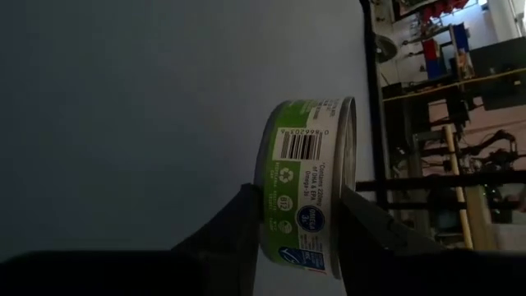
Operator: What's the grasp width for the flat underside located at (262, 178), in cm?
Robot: About 3.4cm across.
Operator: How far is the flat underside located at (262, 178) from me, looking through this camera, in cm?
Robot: The depth is 10.2cm.
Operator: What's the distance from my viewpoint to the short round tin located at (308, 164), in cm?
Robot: That's 9.8cm.
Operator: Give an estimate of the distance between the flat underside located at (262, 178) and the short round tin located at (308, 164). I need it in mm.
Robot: It comes to 18mm.
